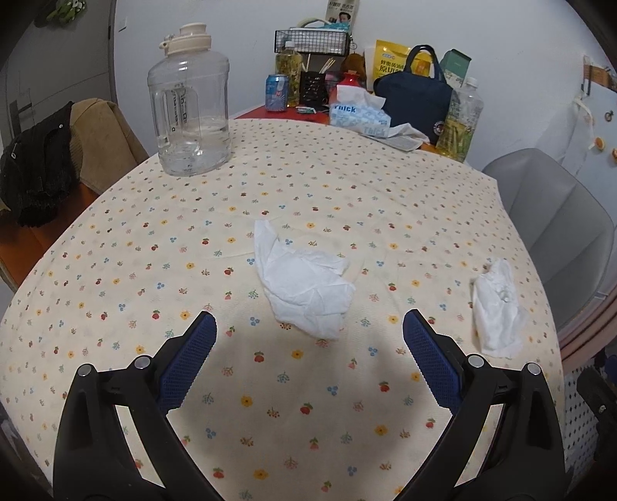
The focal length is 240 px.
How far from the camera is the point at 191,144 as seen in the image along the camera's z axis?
0.280 meters

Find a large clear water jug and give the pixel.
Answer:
[191, 104]

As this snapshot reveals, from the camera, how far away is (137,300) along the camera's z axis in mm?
158

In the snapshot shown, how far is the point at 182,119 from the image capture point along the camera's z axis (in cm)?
25.3

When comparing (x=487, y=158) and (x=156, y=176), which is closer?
(x=156, y=176)

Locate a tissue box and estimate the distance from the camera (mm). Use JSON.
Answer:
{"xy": [360, 115], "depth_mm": 464}

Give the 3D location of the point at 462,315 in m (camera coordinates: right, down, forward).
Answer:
(0.141, 0.064, 0.177)

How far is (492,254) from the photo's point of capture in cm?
24.4

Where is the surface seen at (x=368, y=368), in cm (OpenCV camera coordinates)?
(4.2, 8.4, 14.4)

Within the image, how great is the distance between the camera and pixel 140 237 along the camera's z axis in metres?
0.208

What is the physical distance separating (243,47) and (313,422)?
3.800ft

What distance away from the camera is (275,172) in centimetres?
31.9

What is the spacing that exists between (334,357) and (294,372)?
29 millimetres

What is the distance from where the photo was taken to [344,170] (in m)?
0.348

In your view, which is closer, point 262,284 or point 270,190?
point 262,284

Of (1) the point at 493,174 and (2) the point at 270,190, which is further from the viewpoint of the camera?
(1) the point at 493,174

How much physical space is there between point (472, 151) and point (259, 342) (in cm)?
110.5

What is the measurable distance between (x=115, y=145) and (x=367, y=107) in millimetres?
572

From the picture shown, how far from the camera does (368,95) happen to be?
453 mm
